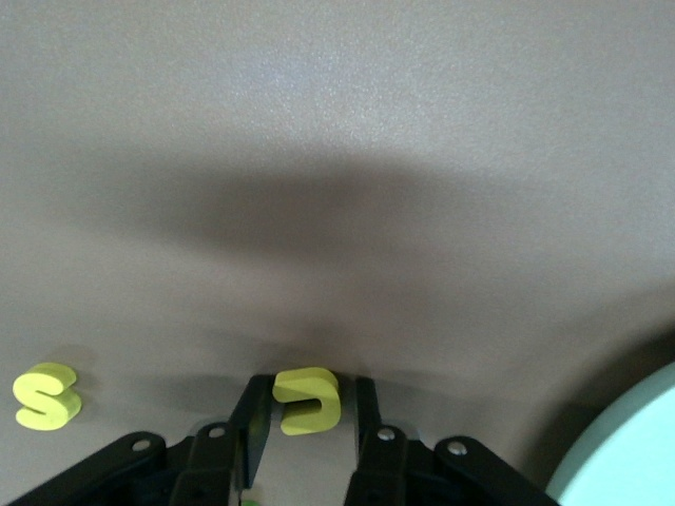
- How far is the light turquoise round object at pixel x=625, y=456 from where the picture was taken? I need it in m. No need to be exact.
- 0.15 meters.
